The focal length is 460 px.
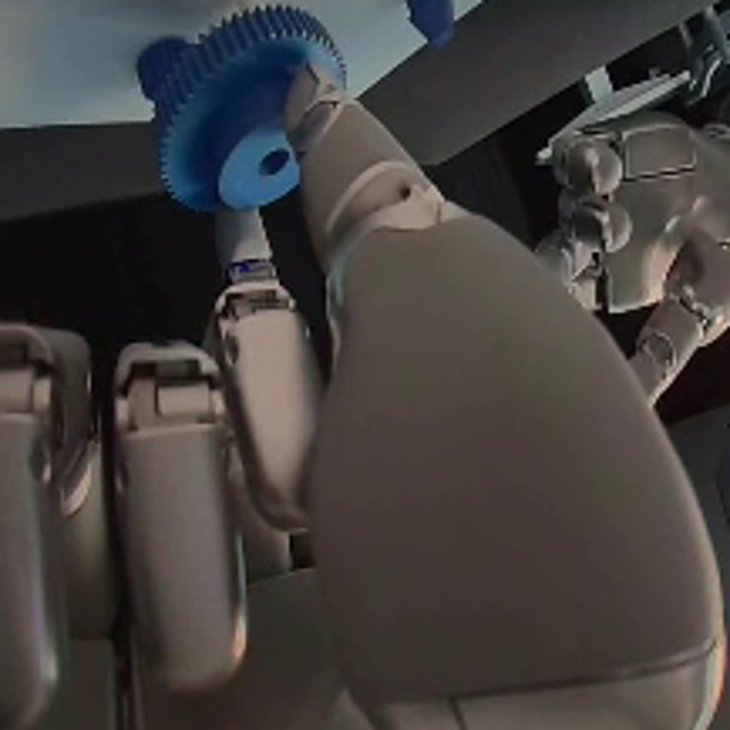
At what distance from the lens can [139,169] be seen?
0.230 m

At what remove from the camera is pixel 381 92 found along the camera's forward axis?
29.9 cm

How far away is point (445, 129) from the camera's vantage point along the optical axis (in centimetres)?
49.1

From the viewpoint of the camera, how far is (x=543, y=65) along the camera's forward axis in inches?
15.89

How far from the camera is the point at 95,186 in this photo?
0.220m

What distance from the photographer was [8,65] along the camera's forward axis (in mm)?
102

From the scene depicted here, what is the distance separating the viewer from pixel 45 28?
3.89 inches

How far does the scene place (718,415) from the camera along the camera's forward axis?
2483 millimetres

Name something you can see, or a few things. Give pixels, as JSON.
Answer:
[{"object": "gear", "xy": [240, 105]}]

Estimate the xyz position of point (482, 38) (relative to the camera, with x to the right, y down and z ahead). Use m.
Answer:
(0.084, -0.181, 0.277)

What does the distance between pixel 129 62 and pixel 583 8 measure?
1.091 feet

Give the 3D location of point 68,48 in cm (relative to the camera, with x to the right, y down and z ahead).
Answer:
(-9.6, -7.9, 11.3)
